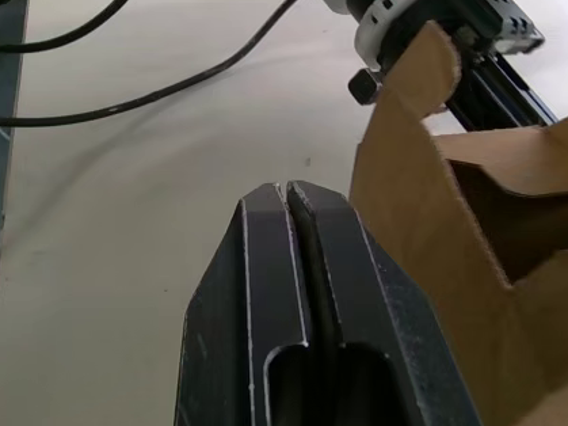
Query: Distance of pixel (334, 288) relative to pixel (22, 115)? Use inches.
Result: It comes to 11 inches.
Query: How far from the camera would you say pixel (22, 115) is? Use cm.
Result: Maybe 29 centimeters.
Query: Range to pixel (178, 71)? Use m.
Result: The camera is 0.31 meters from pixel (178, 71).
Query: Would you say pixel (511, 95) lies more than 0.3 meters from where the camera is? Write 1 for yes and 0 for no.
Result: 0
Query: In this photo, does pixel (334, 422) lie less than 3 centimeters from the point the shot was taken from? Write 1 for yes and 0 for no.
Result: 0
